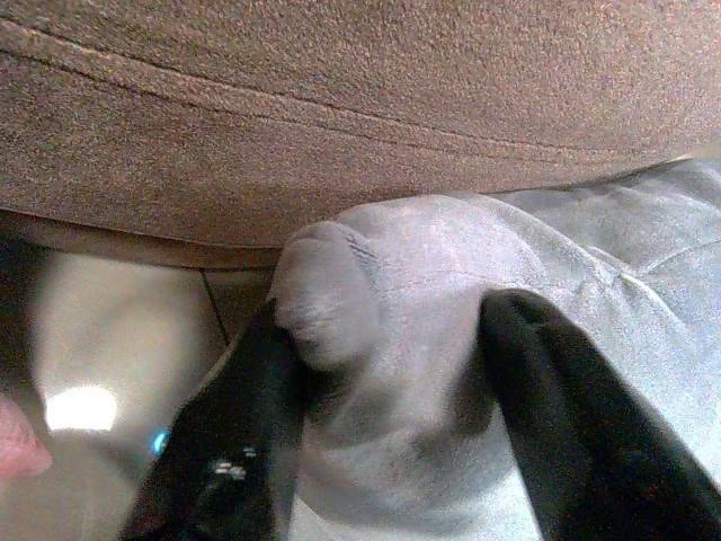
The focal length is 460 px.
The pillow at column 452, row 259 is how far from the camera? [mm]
About 103 millimetres
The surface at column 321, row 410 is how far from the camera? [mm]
About 85 millimetres
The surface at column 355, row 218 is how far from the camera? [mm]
About 102 millimetres
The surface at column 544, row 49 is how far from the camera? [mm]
About 110 millimetres
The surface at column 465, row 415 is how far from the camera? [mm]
About 94 millimetres
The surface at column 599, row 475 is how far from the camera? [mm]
About 61 millimetres
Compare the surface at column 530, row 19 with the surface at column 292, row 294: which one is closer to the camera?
The surface at column 292, row 294
